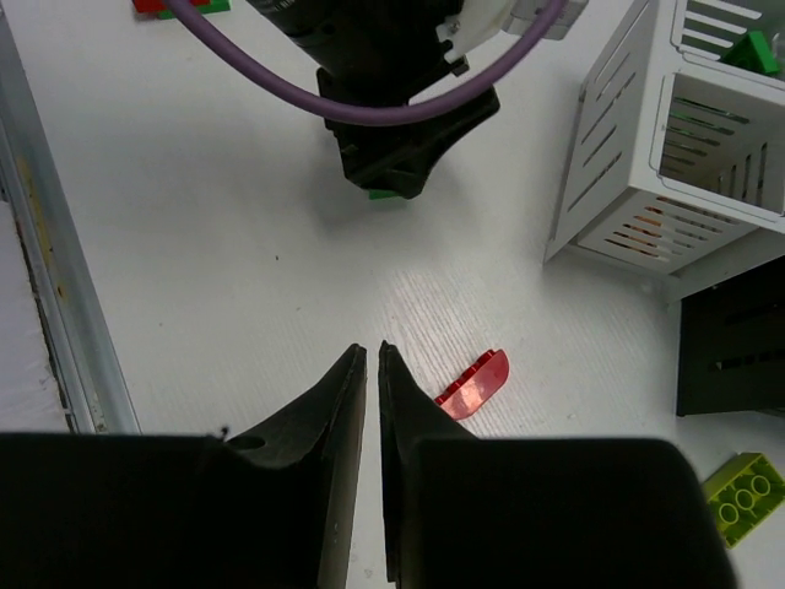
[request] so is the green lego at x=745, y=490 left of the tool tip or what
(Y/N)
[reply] N
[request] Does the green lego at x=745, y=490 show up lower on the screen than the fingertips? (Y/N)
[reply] Y
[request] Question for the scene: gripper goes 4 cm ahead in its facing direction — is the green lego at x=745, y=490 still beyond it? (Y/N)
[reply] N
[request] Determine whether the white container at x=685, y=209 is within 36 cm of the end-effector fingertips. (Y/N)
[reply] Y
